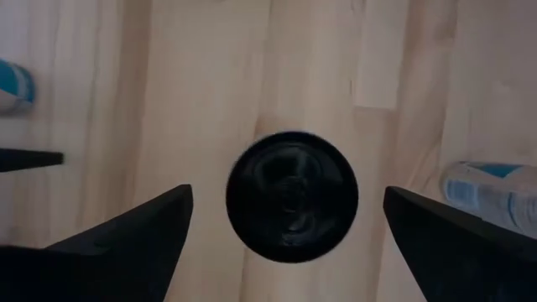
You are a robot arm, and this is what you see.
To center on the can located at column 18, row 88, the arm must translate left.
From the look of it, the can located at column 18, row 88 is 23.8 centimeters from the camera.
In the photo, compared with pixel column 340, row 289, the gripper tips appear higher.
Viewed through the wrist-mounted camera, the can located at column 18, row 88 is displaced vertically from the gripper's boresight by 2.9 centimeters up.
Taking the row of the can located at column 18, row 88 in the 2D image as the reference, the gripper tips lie below it.
